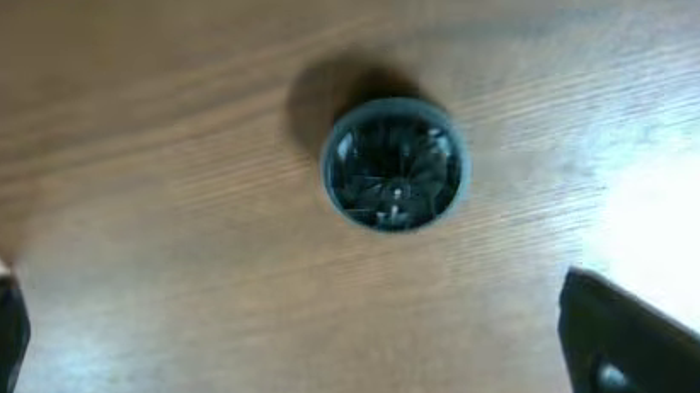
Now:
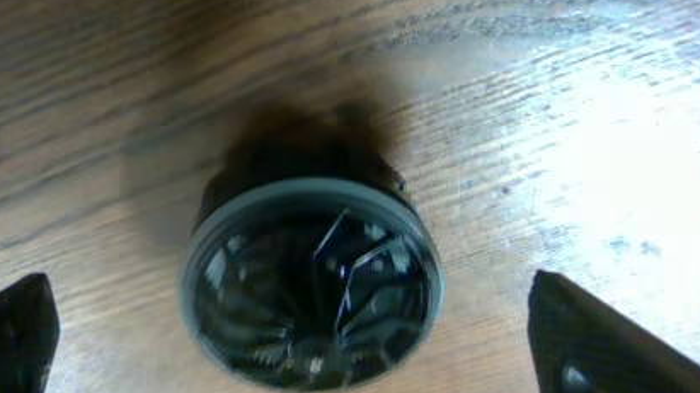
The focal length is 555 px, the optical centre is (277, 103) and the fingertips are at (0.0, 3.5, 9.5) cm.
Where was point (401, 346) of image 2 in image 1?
[443, 202]
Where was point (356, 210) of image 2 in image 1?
[424, 119]
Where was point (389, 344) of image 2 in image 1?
[436, 200]
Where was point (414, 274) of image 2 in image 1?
[453, 157]
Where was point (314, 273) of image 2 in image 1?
[398, 153]
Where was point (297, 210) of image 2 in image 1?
[391, 116]
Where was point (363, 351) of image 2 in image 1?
[420, 201]
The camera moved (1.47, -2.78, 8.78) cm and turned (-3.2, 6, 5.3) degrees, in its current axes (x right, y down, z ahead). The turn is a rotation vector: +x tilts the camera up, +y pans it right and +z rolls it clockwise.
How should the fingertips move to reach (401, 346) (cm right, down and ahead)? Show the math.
Same point in image 1: (443, 202)
Lens distortion: small
With the camera's turn undone = (443, 202) rotated by (3.2, -6, -5.3) degrees = (387, 156)
Shift in y = 156 - 346 = -190 px
Pixels from centre = 156 - 103 = 53 px
Depth = (focal length · move down - pixels from centre · move ahead) / shift = (555 · (-2.78) - 53 · 8.78) / (-190) = (-1542.9 - 465.34) / (-190) = -2008.24 / (-190) = 10.6 cm
Right of the camera = (x - centre x) · depth / focal length = (401 - 277) · 10.6 / 555 = 2.4 cm
Down from the camera = (y - centre y) · depth / focal length = (346 - 103) · 10.6 / 555 = 4.6 cm
Offset = (right, down, depth) - fingertips = (2.4, 4.6, 10.6) - (0.0, 3.5, 9.5) = (2.4, 1.1, 1.1) cm
Between the fingers? maybe
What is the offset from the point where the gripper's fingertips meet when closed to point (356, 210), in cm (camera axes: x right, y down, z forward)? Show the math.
Same point in image 1: (424, 119)
Lens distortion: small
With the camera's turn undone = (424, 119) rotated by (3.2, -6, -5.3) degrees = (363, 77)
Shift in y = 77 - 210 = -133 px
Pixels from centre = 77 - 103 = -26 px
Depth = (focal length · move down - pixels from centre · move ahead) / shift = (555 · (-2.78) - (-26) · 8.78) / (-133) = (-1542.9 - (-228.28)) / (-133) = -1314.62 / (-133) = 9.9 cm
Right of the camera = (x - centre x) · depth / focal length = (356 - 277) · 9.9 / 555 = 1.4 cm
Down from the camera = (y - centre y) · depth / focal length = (210 - 103) · 9.9 / 555 = 1.9 cm
Offset = (right, down, depth) - fingertips = (1.4, 1.9, 9.9) - (0.0, 3.5, 9.5) = (1.4, -1.6, 0.4) cm
Between the fingers? maybe
